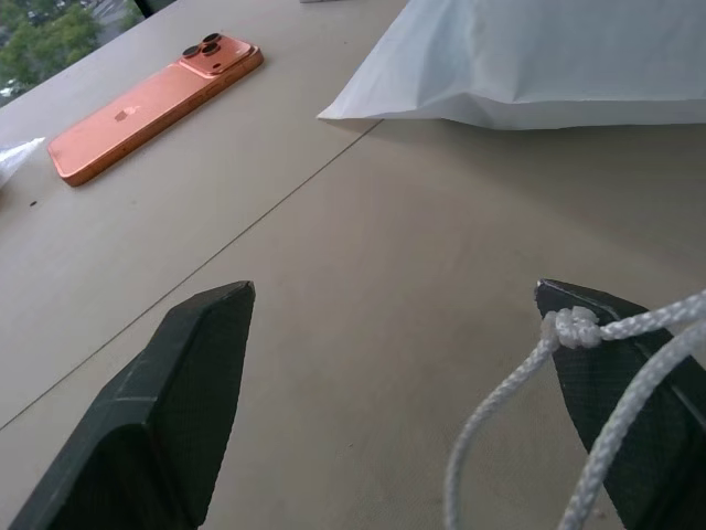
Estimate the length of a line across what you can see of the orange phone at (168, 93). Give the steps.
Actual size ≈ 16.1 cm
Edge pixels: (57, 169), (245, 42)
Apparent size = √((245 − 57)² + (169 − 42)²) = 227 px
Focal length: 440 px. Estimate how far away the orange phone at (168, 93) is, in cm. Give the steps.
Distance = focal length × actual size / apparent size = 440 × 16.1 / 227 = 31.2 cm
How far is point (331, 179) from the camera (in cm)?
20.4
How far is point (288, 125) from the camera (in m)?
0.25
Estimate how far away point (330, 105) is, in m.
0.24
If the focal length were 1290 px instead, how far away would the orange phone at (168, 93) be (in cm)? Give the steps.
Distance = focal length × actual size / apparent size = 1290 × 16.1 / 227 = 91.5 cm
